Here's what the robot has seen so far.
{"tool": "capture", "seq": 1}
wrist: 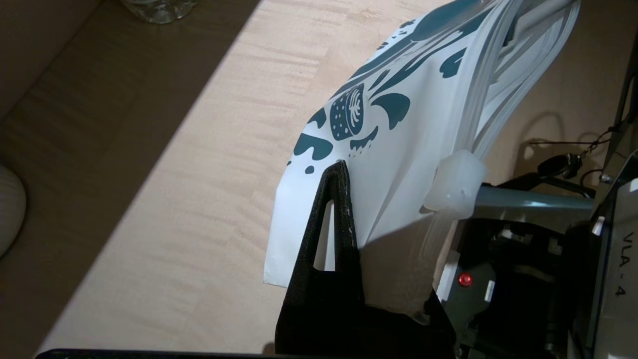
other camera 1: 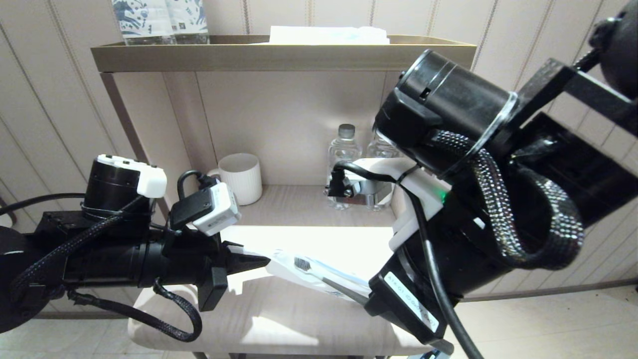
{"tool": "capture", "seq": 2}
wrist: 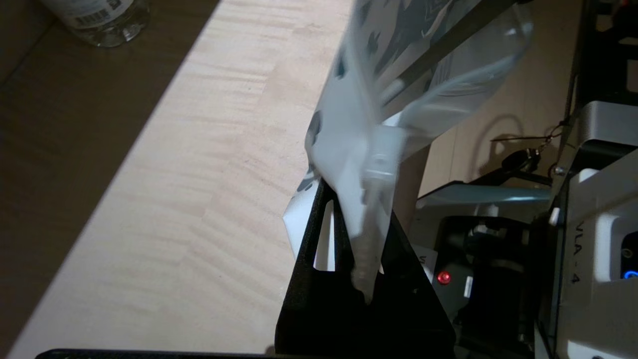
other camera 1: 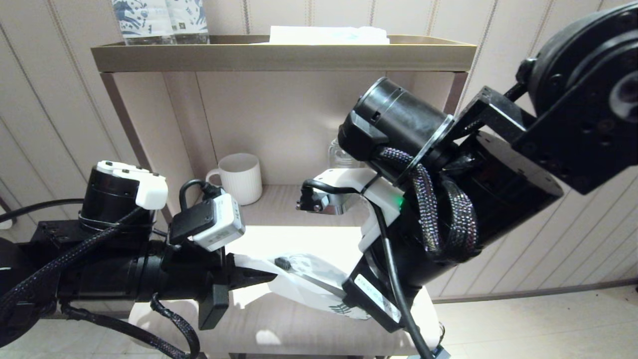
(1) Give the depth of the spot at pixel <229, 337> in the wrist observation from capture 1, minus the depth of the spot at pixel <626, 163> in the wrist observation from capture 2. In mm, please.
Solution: -82 millimetres
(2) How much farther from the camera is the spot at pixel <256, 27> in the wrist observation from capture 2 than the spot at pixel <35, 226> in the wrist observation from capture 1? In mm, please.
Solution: 47 millimetres
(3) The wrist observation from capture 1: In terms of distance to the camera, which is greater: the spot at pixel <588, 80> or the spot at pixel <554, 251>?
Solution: the spot at pixel <588, 80>
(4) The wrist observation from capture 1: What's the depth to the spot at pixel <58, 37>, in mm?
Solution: 281 millimetres
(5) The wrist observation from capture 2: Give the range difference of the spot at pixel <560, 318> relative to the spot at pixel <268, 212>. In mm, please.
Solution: 93 millimetres
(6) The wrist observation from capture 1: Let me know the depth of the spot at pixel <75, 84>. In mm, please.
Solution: 272 millimetres
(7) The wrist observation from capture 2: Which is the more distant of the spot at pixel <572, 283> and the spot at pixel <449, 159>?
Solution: the spot at pixel <449, 159>
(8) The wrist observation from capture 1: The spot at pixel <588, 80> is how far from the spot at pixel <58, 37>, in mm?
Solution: 1439 millimetres
